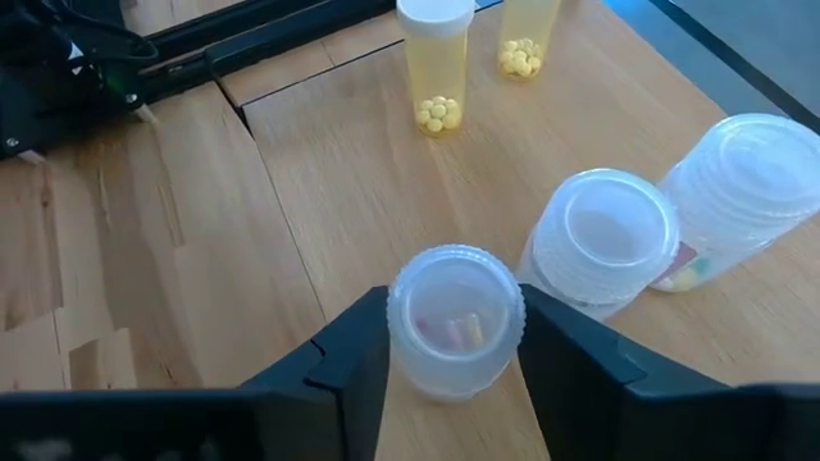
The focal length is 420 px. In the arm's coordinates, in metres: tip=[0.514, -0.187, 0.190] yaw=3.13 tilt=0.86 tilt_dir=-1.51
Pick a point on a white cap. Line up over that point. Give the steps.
White cap: pixel (431, 18)
Spot straight below the gripper: (458, 300)
Gap right in the image: about -0.005 m
Gap up in the image: about 0.090 m
Image right, in the arm's axes = (cos(yaw), sin(yaw)) = (cos(3.13), sin(3.13)) = (-1.000, 0.012)
Image up, in the arm's axes = (-sin(yaw), cos(yaw)) = (-0.012, -1.000)
Move = gap right * image right + gap up * image up = -0.005 * (-1.000, 0.012) + 0.090 * (-0.012, -1.000) = (0.004, -0.090) m
Goal = tip + move = (0.514, -0.187) + (0.004, -0.090) = (0.518, -0.277) m
Distance to move = sqrt(0.004^2 + (-0.090)^2) = 0.090 m
Already lined up (within 0.02 m)? 0.090 >= 0.02, so no
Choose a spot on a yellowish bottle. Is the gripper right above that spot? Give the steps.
Yellowish bottle: pixel (528, 21)
Spot straight below the gripper: (458, 300)
Gap right in the image: about 0.037 m
Gap up in the image: about 0.129 m
Image right, in the arm's axes = (cos(yaw), sin(yaw)) = (cos(3.13), sin(3.13)) = (-1.000, 0.012)
Image up, in the arm's axes = (-sin(yaw), cos(yaw)) = (-0.012, -1.000)
Move = gap right * image right + gap up * image up = 0.037 * (-1.000, 0.012) + 0.129 * (-0.012, -1.000) = (-0.039, -0.129) m
Goal = tip + move = (0.514, -0.187) + (-0.039, -0.129) = (0.475, -0.316) m
Distance to move = sqrt((-0.039)^2 + (-0.129)^2) = 0.135 m
Lined up (within 0.02 m)? 0.135 >= 0.02, so no
